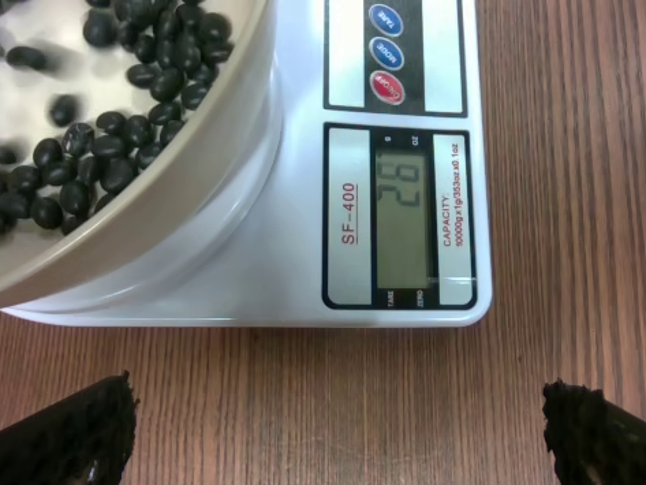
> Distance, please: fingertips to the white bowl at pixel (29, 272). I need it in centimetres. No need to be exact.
6
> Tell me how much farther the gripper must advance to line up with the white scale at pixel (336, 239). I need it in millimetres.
71
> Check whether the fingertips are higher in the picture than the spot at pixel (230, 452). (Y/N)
Y
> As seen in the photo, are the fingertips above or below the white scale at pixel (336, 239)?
below
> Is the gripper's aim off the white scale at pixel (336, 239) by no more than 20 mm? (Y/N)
Y
